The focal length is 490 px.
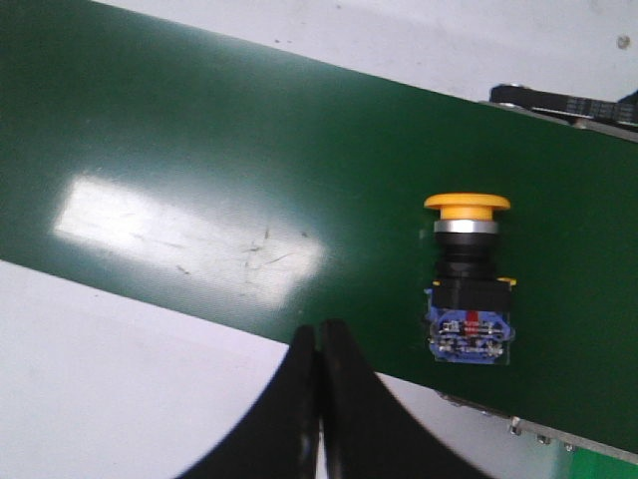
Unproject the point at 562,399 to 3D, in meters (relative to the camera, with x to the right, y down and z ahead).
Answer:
(0.119, 0.083, 0.239)

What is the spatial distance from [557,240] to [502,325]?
0.059 m

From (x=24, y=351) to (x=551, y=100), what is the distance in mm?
351

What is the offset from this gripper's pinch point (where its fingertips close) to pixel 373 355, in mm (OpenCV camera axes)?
(25, 31, 127)

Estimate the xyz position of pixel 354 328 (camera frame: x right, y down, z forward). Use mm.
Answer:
(19, 50, 245)

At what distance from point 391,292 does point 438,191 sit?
0.057 meters

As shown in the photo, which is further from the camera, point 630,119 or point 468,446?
point 468,446

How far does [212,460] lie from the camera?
0.065 metres

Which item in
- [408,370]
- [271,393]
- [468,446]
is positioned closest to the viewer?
[271,393]

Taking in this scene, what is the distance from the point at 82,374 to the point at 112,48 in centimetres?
19.9

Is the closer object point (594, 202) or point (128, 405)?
point (594, 202)

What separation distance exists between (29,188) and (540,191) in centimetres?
26.0

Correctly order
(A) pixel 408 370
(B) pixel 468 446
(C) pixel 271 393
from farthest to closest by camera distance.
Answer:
(B) pixel 468 446 > (A) pixel 408 370 > (C) pixel 271 393

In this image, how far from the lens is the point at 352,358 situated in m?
0.094

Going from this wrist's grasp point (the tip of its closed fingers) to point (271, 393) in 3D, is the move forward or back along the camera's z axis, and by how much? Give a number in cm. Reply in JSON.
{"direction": "back", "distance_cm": 3.3}

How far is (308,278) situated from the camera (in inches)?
9.75

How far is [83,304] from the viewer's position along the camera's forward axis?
0.318 m

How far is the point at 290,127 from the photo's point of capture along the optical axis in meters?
0.255

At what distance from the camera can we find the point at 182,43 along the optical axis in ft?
0.854

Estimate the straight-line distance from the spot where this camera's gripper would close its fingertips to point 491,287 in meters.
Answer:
0.130

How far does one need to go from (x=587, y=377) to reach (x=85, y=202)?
264mm

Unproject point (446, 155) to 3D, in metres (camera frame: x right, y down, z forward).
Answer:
(0.067, -0.037, 0.252)

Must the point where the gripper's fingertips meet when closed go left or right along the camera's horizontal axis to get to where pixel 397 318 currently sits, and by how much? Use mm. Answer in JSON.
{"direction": "right", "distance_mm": 38}

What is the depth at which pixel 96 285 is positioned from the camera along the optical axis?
9.81 inches

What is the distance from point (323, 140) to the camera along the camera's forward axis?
0.833ft

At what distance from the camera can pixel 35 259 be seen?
25.1cm

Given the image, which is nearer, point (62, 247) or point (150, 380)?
point (62, 247)
